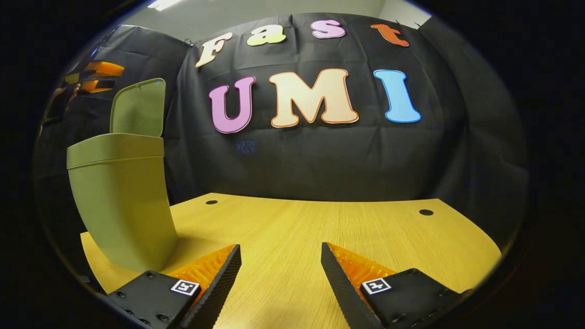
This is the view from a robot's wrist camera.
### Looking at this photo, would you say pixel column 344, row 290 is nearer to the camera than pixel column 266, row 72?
Yep.

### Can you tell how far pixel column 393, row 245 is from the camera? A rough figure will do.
From the viewpoint of this photo, pixel column 393, row 245 is 28 cm away.

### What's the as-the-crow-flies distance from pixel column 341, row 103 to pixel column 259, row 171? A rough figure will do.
The actual distance between pixel column 341, row 103 and pixel column 259, row 171 is close to 49 cm.

